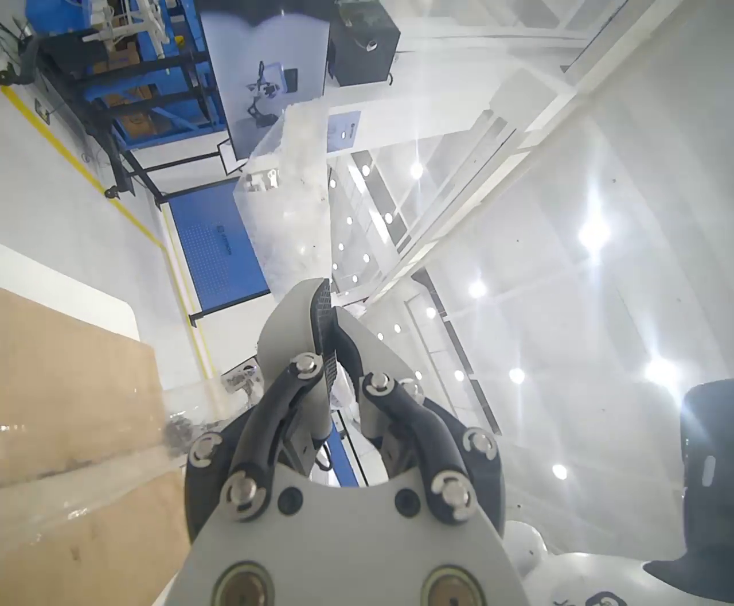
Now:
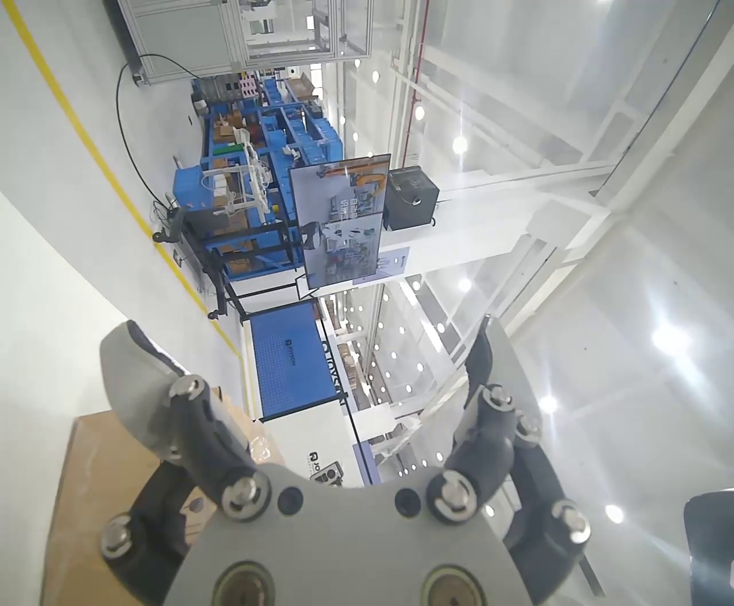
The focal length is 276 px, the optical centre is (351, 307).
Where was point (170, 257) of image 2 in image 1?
[30, 110]
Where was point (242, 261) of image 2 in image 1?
[140, 118]
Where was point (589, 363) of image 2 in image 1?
[520, 254]
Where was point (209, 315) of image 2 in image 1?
[106, 194]
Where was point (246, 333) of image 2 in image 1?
[167, 219]
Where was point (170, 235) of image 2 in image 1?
[21, 73]
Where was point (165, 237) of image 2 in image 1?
[14, 77]
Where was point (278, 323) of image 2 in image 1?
[205, 206]
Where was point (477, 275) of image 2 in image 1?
[431, 159]
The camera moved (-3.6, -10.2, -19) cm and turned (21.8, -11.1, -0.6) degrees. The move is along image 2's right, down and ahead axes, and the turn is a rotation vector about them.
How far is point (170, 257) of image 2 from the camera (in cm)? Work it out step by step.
Match in image 1: (30, 110)
Lens distortion: too large to triangulate
Depth by eye ~ 209.8 cm
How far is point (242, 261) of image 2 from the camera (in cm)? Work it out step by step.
Match in image 1: (140, 118)
Lens distortion: too large to triangulate
Depth by eye ~ 322.3 cm
